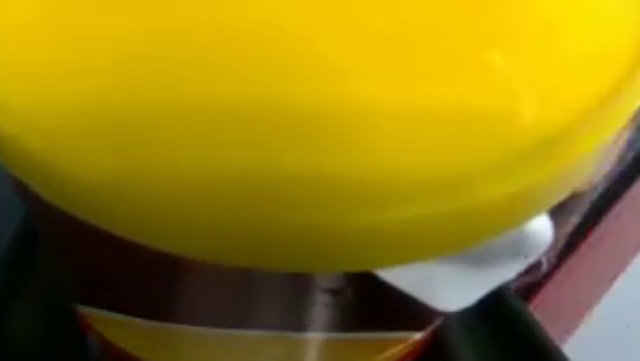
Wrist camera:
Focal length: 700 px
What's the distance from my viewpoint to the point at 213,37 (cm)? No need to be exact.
6
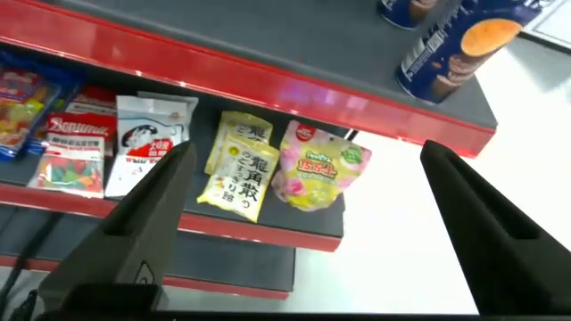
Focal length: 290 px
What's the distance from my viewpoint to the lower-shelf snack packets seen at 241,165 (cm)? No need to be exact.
68
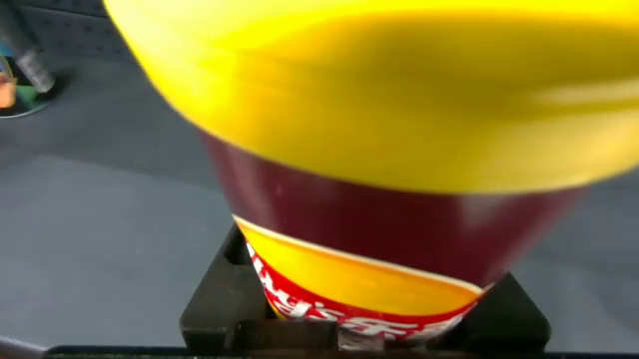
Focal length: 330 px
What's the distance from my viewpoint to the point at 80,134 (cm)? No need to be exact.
31
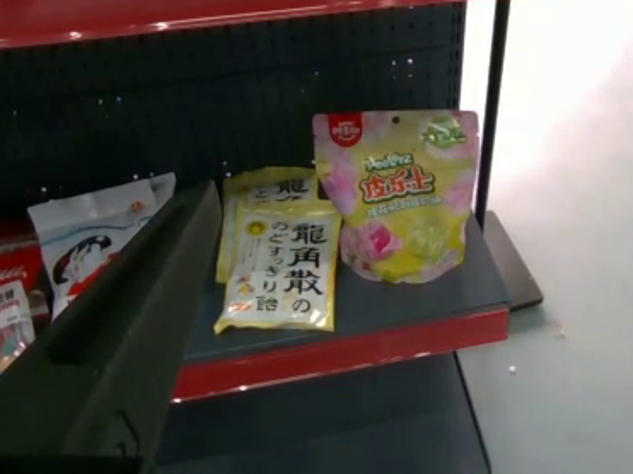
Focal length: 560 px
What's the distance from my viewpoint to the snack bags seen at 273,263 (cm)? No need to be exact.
69
